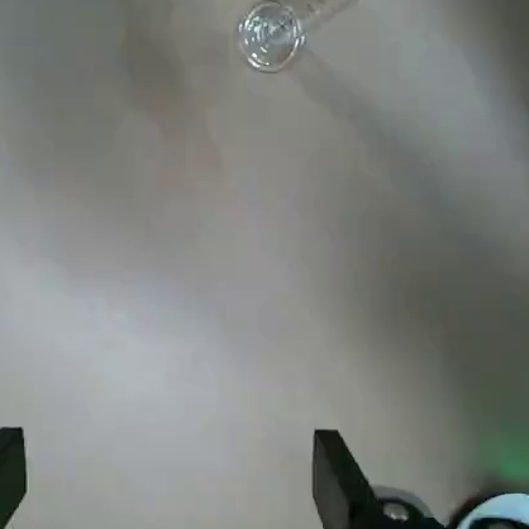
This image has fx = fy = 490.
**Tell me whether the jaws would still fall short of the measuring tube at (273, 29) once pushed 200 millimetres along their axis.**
yep

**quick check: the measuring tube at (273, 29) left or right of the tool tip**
right

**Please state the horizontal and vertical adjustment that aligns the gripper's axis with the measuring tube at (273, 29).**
71 millimetres right / 234 millimetres up

